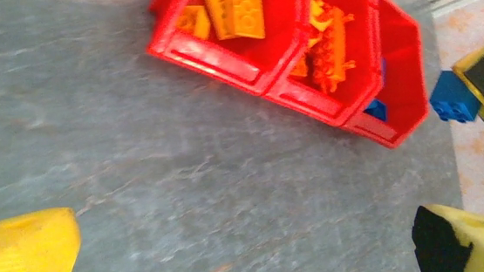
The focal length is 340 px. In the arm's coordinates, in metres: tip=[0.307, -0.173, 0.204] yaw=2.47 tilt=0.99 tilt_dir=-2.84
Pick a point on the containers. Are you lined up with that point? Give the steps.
Containers: at (217, 57)
Spot straight below the gripper: (65, 215)
Error right in the picture ≈ 0.093 m
Error up in the picture ≈ 0.129 m
Picture right, in the arm's axes = (cos(yaw), sin(yaw)) = (cos(2.47), sin(2.47)) = (-0.783, 0.622)
Picture up, in the arm's axes = (-sin(yaw), cos(yaw)) = (-0.622, -0.783)
Move = error right × picture right + error up × picture up = 0.093 × (-0.783, 0.622) + 0.129 × (-0.622, -0.783) = (-0.153, -0.043) m
Goal = tip + move = (0.307, -0.173) + (-0.153, -0.043) = (0.154, -0.216) m
Distance to move = √((-0.153)² + (-0.043)²) = 0.159 m
Lined up (within 0.02 m)? 0.159 ≥ 0.02, so no
